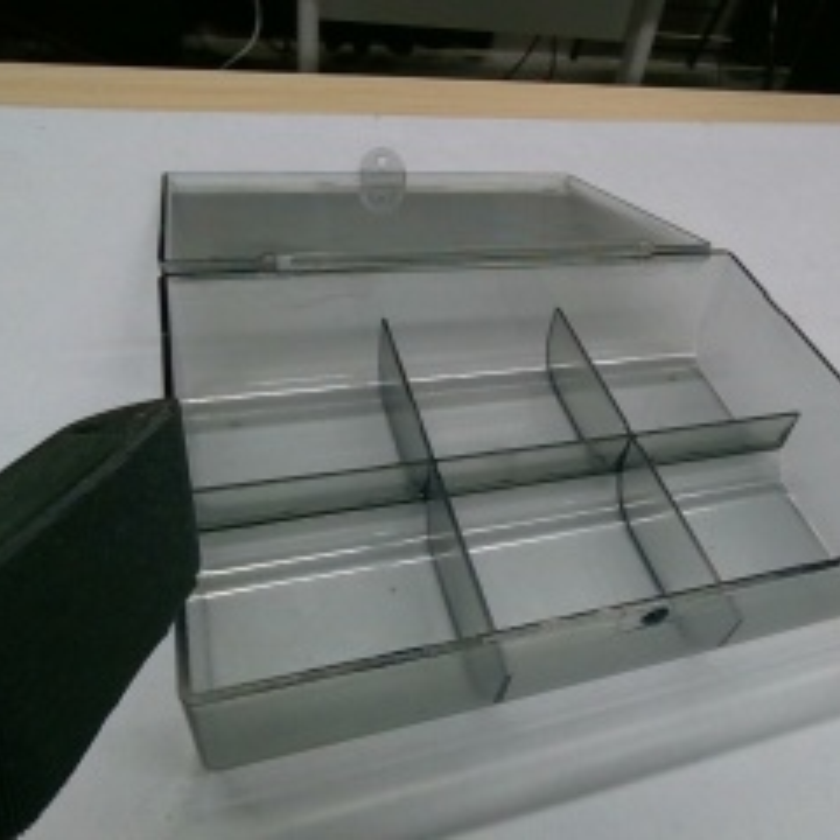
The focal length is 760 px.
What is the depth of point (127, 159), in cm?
32.0
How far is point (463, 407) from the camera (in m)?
0.247
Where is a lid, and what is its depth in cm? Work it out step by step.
Location: (376, 218)
Opposite edges: (164, 224), (633, 209)
Size in pixels = sqrt((633 - 164)^2 + (224 - 209)^2) = 469 px
Physical size: about 18.5 cm
Depth = focal length * physical size / size in pixels = 760 * 18.5 / 469 = 30.0 cm
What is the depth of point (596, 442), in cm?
21.5
